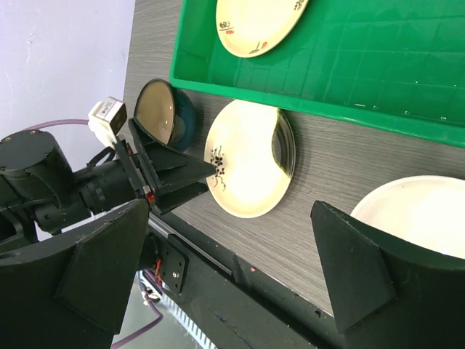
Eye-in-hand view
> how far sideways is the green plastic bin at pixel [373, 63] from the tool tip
right by 132 mm
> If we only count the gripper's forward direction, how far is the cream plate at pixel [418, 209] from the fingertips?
39 mm
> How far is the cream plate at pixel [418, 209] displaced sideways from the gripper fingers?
right by 147 mm
